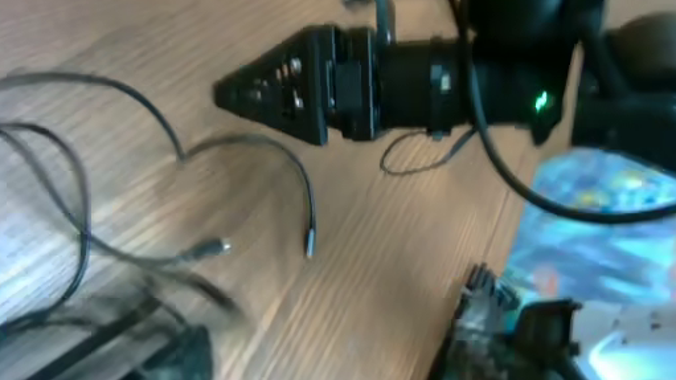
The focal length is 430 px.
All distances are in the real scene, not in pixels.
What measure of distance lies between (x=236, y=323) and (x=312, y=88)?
0.230 meters

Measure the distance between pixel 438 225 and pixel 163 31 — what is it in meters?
0.413

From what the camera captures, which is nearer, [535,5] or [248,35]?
[535,5]

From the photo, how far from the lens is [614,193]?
35.63 inches

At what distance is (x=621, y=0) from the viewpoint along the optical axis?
65.6 centimetres

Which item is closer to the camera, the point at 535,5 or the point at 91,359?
the point at 535,5

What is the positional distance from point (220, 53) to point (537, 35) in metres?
0.338

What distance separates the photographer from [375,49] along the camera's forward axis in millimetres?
256

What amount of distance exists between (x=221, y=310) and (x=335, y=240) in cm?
15.1

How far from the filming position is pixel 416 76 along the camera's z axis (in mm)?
258

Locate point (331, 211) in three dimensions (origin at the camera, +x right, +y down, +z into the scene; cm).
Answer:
(-0.7, 2.4, 48.8)

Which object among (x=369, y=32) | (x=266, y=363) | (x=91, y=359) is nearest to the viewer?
(x=369, y=32)

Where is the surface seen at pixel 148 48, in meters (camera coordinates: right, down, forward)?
(-0.180, -0.135, 0.414)

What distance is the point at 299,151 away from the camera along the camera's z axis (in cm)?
48.8

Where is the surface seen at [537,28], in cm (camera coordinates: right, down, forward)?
(10.5, -8.5, 22.4)

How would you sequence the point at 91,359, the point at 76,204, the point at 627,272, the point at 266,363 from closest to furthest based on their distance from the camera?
the point at 91,359, the point at 76,204, the point at 266,363, the point at 627,272

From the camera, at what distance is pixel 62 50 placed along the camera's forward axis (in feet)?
1.190

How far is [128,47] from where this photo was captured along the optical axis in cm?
40.2

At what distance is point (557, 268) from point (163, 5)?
3.379 ft

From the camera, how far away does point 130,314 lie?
1.072 feet

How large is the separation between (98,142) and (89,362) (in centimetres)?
17.1

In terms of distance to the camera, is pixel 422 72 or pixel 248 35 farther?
pixel 248 35

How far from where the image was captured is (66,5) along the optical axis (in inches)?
14.88
